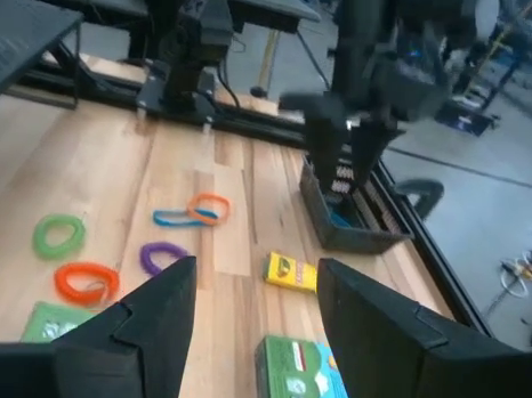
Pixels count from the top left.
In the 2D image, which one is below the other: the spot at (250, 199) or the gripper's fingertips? In the 2D image, the gripper's fingertips are below the spot at (250, 199).
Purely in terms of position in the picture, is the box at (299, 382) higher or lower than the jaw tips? In the picture, the box at (299, 382) appears lower than the jaw tips.
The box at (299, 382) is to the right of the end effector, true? Yes
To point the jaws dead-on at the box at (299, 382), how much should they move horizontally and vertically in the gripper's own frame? Go 44 millimeters right and 175 millimeters down.
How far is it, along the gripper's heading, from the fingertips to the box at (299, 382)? About 128 millimeters, forward only.
